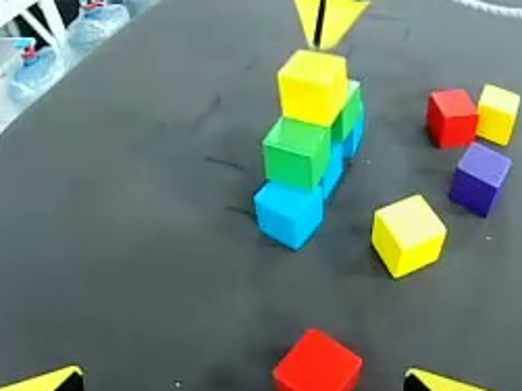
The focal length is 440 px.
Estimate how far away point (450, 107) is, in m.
0.283
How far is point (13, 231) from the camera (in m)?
0.317
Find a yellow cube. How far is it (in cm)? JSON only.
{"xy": [408, 227], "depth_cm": 22.7}
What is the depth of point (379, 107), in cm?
33.9
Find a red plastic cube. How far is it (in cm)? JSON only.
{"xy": [319, 371], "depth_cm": 18.7}
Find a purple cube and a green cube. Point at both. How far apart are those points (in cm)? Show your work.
Purple cube: pixel (481, 173), depth ≈ 24.1 cm
Green cube: pixel (296, 148), depth ≈ 23.6 cm
Gap in the image plane ≈ 11.9 cm
Depth gap = 24.1 − 23.6 = 0.5 cm
Total distance = √(gap in the image plane² + depth gap²) = √(11.9² + 0.5²) = 11.9 cm
